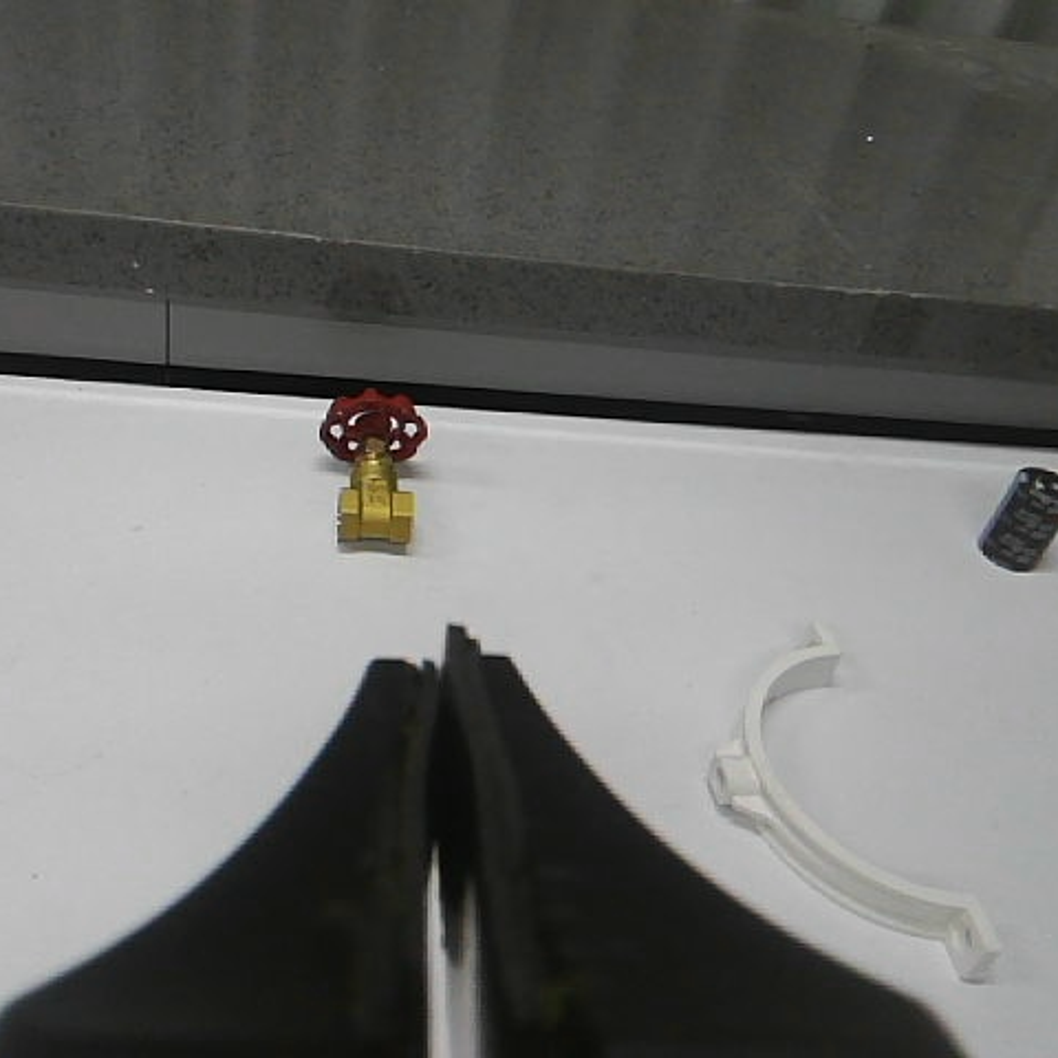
[request] If you measured the dark cylinder with a tape, what would you get along its longest side (inches)? Digits only.
[reply] 2
